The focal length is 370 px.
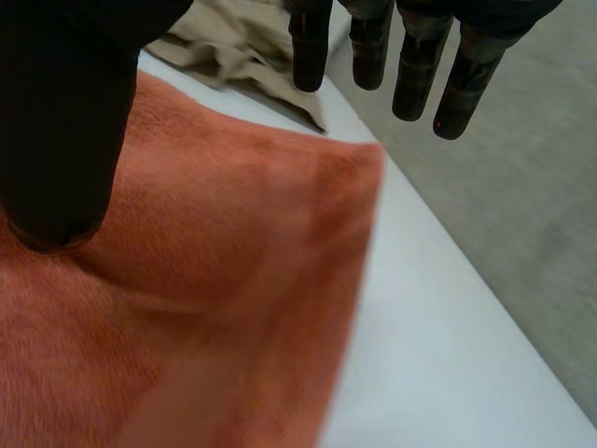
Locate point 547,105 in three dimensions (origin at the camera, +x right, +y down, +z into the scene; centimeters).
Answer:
(35.2, -16.1, 50.8)

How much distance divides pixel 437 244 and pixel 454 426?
0.289 m

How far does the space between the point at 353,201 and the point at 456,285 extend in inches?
11.97

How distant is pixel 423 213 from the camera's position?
0.581 m

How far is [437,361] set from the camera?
317mm

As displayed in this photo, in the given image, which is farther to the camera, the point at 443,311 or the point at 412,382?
the point at 443,311

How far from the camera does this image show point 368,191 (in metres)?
0.221

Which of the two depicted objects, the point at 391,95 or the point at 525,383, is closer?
the point at 525,383

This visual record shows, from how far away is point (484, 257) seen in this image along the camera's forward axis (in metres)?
0.547

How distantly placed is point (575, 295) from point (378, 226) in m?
0.272

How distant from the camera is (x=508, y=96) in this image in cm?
54.8

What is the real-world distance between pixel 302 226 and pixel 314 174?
34 mm

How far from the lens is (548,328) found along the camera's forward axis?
47.8 centimetres

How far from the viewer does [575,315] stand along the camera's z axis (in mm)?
458

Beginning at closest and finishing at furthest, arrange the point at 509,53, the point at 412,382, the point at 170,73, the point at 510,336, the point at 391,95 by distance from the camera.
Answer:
1. the point at 412,382
2. the point at 170,73
3. the point at 510,336
4. the point at 509,53
5. the point at 391,95

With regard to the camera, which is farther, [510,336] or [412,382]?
[510,336]

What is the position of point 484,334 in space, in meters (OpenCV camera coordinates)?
(0.214, 0.128, 0.412)

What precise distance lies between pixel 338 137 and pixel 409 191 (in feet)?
0.498

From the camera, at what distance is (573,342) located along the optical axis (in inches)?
17.95

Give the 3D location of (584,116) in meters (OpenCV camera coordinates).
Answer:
(0.378, -0.137, 0.476)

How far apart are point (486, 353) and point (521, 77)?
40.5 cm

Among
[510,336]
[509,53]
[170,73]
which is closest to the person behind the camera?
[170,73]

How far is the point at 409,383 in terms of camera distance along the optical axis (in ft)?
0.900
